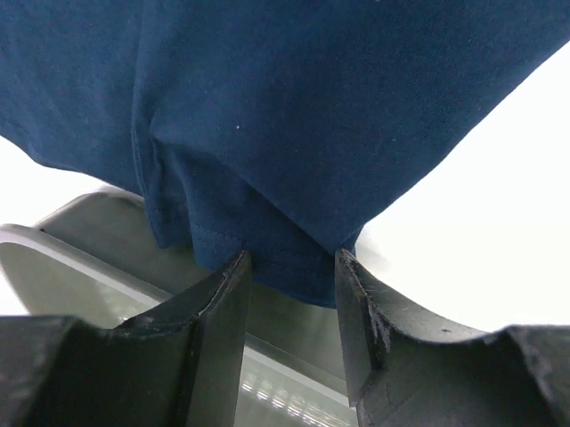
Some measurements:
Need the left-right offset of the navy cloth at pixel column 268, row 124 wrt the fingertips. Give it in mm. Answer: 9 millimeters to the left
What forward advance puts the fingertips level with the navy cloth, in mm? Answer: 27 millimeters
